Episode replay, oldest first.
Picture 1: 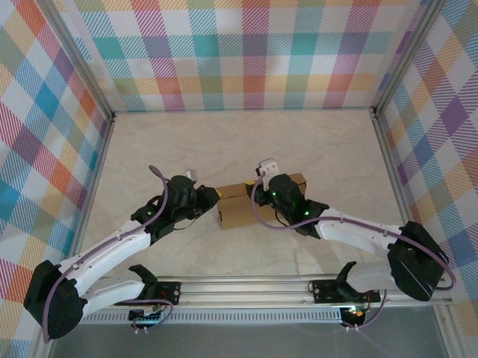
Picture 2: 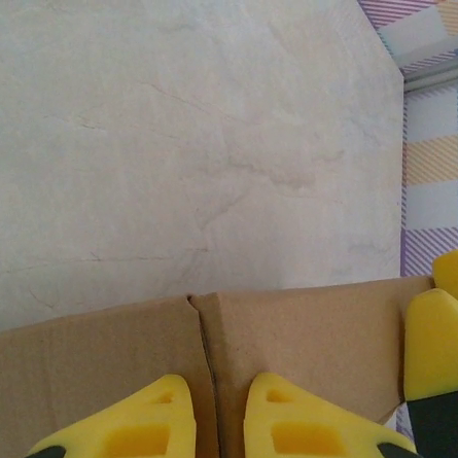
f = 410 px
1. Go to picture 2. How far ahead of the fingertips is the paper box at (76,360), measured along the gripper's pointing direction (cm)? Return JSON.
{"value_cm": 3.0}
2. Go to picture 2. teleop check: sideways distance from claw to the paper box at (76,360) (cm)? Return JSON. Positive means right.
{"right_cm": -4.4}
